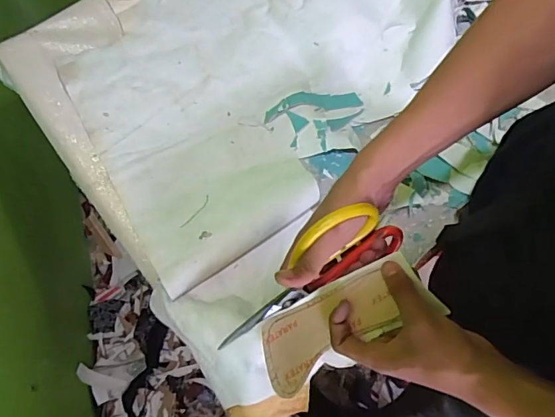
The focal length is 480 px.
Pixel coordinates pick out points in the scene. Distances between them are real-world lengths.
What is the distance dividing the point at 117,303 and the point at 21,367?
1.371 feet

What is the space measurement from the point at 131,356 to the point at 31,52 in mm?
769

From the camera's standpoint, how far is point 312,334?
0.464 meters

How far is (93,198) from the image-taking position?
61.4 centimetres

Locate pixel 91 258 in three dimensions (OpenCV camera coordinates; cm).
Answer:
(-51.6, 13.9, 132.8)

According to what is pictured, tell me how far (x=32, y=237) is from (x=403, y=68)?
838 millimetres

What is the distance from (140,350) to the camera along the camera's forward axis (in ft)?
3.864

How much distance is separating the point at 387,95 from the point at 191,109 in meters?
0.267

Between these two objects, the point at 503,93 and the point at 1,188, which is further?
the point at 1,188

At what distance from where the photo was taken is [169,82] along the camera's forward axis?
0.660 meters

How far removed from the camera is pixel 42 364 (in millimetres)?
904

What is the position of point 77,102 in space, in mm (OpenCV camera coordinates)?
(-266, -141, 635)

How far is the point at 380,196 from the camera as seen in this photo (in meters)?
0.435

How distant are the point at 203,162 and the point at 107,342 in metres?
0.754

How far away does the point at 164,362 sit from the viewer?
1.178m

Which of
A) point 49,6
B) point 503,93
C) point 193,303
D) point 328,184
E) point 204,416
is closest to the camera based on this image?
point 503,93

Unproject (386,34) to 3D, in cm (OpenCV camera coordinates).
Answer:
(15.6, -24.8, 68.1)

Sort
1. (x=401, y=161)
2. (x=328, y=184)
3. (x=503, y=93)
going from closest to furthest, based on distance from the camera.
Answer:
1. (x=503, y=93)
2. (x=401, y=161)
3. (x=328, y=184)

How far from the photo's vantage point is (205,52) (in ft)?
2.217

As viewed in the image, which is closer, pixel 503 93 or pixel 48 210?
pixel 503 93

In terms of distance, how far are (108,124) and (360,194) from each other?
376mm

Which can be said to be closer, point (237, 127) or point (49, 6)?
point (237, 127)

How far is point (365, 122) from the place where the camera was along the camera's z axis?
25.38 inches
